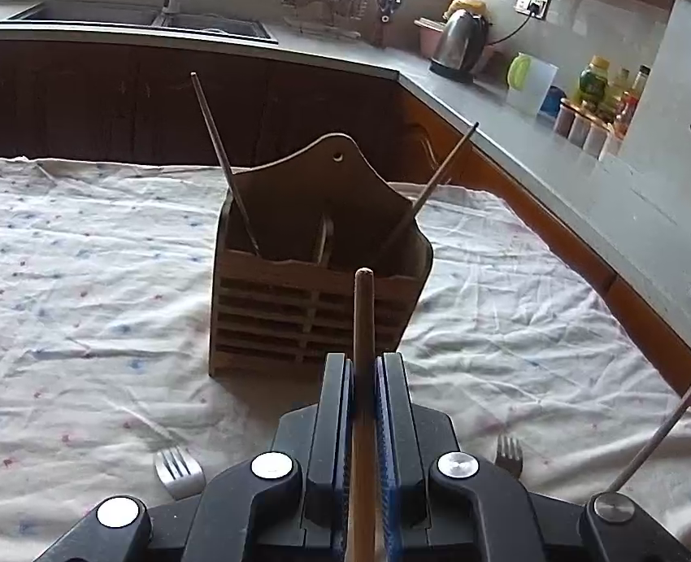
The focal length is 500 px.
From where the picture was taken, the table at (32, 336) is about 38 centimeters away.
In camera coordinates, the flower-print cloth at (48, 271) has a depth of 45 centimeters.
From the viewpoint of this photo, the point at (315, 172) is 38 centimeters away.
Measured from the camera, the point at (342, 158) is 38 centimeters away.
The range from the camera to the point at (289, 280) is 37 centimeters.
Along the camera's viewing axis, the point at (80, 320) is 42 centimeters out.
